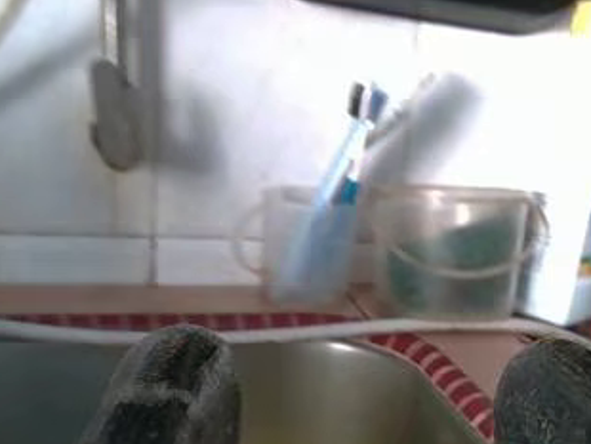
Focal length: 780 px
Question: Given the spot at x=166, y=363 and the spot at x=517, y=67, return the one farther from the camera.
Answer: the spot at x=517, y=67

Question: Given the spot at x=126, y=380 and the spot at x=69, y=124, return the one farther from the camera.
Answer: the spot at x=69, y=124

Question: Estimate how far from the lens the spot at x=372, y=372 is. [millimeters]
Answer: roughly 522 millimetres

